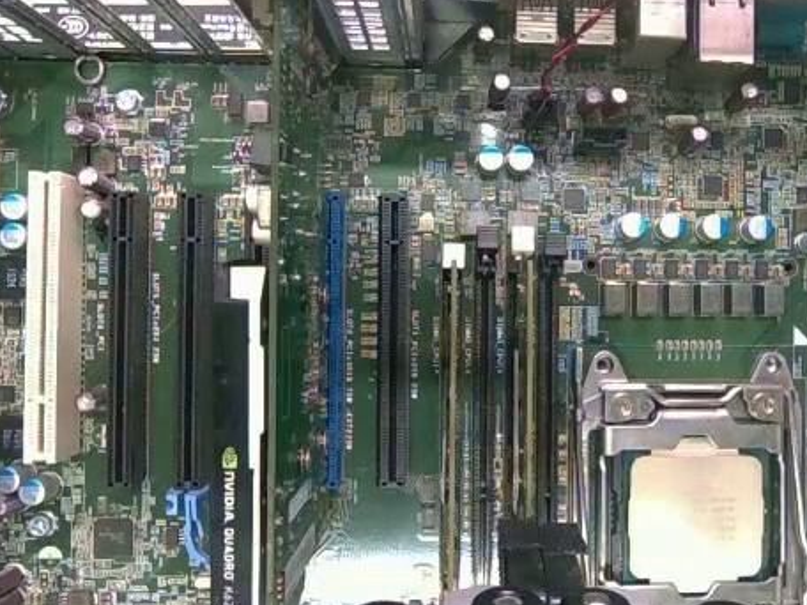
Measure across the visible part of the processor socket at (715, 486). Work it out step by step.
Real size ≈ 7.6 cm
Opposite edges: (572, 485), (804, 488)
Size in the image = sqrt((804 - 572)^2 + (488 - 485)^2) = 232 px
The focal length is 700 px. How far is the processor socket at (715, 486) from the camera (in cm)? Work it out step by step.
Depth = focal length * real size / size in the image = 700 * 7.6 / 232 = 22.9 cm
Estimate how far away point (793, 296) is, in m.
0.232
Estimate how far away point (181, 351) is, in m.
0.214
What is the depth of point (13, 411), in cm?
21.4
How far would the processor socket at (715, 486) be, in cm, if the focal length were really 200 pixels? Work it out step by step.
Depth = focal length * real size / size in the image = 200 * 7.6 / 232 = 6.6 cm
